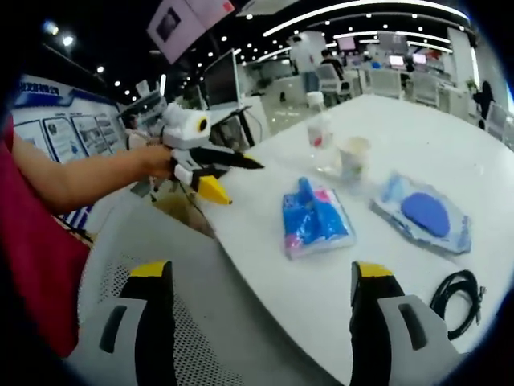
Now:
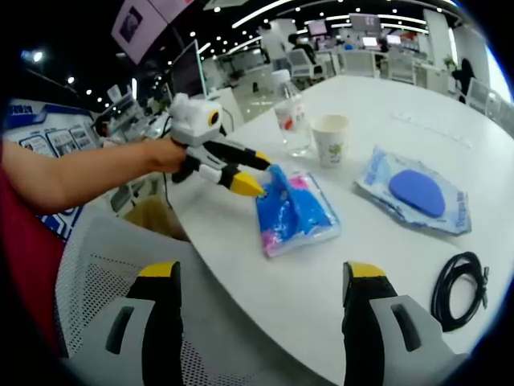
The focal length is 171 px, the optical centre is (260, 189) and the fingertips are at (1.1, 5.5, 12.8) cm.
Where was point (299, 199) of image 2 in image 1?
[323, 209]
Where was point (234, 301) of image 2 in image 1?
[254, 295]
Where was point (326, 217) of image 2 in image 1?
[344, 228]
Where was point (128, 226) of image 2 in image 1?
[162, 217]
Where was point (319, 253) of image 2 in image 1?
[335, 258]
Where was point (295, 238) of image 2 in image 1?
[315, 243]
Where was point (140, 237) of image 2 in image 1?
[171, 230]
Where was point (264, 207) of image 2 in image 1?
[290, 214]
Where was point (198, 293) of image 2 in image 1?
[220, 284]
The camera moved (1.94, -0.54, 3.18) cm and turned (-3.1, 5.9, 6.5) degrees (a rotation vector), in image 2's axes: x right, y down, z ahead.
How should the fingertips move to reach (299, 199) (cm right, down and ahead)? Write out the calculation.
Match in image 1: (323, 209)
Lens distortion: small
With the camera's turn undone = (323, 209) rotated by (3.1, -5.9, -6.5) degrees = (305, 193)
Parallax in x = 305 - 299 = 6 px, too small to triangulate
Depth by eye ≈ 23.2 cm
Right of the camera ≈ 5.5 cm
Down from the camera ≈ 1.3 cm
Offset = (right, down, depth) - fingertips = (5.5, 1.3, 23.2) - (1.1, 5.5, 12.8) = (4.4, -4.2, 10.4) cm
Between the fingers? no
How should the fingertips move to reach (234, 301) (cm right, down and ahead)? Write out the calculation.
Match in image 1: (254, 295)
Lens distortion: too large to triangulate
Depth by eye ≈ 18.7 cm
Right of the camera ≈ -3.5 cm
Down from the camera ≈ 14.7 cm
Offset = (right, down, depth) - fingertips = (-3.5, 14.7, 18.7) - (1.1, 5.5, 12.8) = (-4.6, 9.2, 5.9) cm
Between the fingers? no
